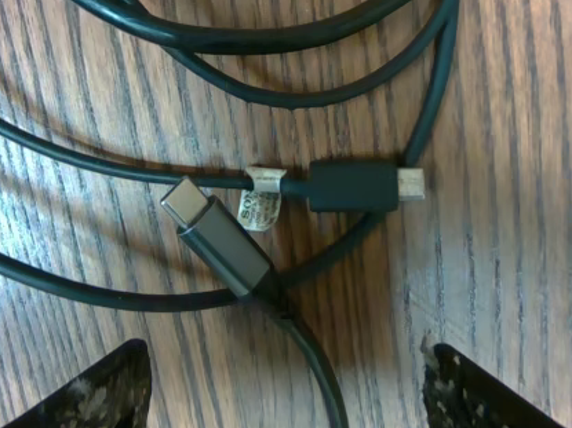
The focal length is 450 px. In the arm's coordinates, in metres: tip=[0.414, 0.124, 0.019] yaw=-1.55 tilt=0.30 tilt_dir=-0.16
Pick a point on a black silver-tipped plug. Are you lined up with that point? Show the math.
Black silver-tipped plug: at (368, 183)
Where the gripper would land: (283, 322)
Gap right in the picture ≈ 0.020 m
Gap up in the picture ≈ 0.038 m
Picture right, in the arm's axes = (cos(yaw), sin(yaw)) = (cos(-1.55), sin(-1.55)) = (0.021, -1.000)
Picture up, in the arm's axes = (-sin(yaw), cos(yaw)) = (1.000, 0.021)
Move = gap right * picture right + gap up * picture up = 0.020 * (0.021, -1.000) + 0.038 * (1.000, 0.021) = (0.038, -0.019) m
Target = tip + move = (0.414, 0.124) + (0.038, -0.019) = (0.452, 0.105) m
Length of the move = sqrt(0.038^2 + (-0.019)^2) = 0.042 m
Lined up (within 0.02 m)? 0.042 >= 0.02, so no
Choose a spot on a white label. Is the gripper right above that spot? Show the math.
White label: at (263, 196)
Where the gripper would land: (283, 322)
Gap right in the picture ≈ -0.005 m
Gap up in the picture ≈ 0.033 m
Picture right, in the arm's axes = (cos(yaw), sin(yaw)) = (cos(-1.55), sin(-1.55)) = (0.021, -1.000)
Picture up, in the arm's axes = (-sin(yaw), cos(yaw)) = (1.000, 0.021)
Move = gap right * picture right + gap up * picture up = -0.005 * (0.021, -1.000) + 0.033 * (1.000, 0.021) = (0.033, 0.006) m
Target = tip + move = (0.414, 0.124) + (0.033, 0.006) = (0.447, 0.130) m
Length of the move = sqrt(0.033^2 + 0.006^2) = 0.034 m
Lined up (within 0.02 m)? 0.034 >= 0.02, so no
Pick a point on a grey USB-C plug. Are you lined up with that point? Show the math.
Grey USB-C plug: at (215, 240)
Where the gripper would land: (283, 322)
Gap right in the picture ≈ -0.016 m
Gap up in the picture ≈ 0.024 m
Picture right, in the arm's axes = (cos(yaw), sin(yaw)) = (cos(-1.55), sin(-1.55)) = (0.021, -1.000)
Picture up, in the arm's axes = (-sin(yaw), cos(yaw)) = (1.000, 0.021)
Move = gap right * picture right + gap up * picture up = -0.016 * (0.021, -1.000) + 0.024 * (1.000, 0.021) = (0.024, 0.017) m
Target = tip + move = (0.414, 0.124) + (0.024, 0.017) = (0.438, 0.141) m
Length of the move = sqrt(0.024^2 + 0.017^2) = 0.029 m
Lined up (within 0.02 m)? 0.029 >= 0.02, so no
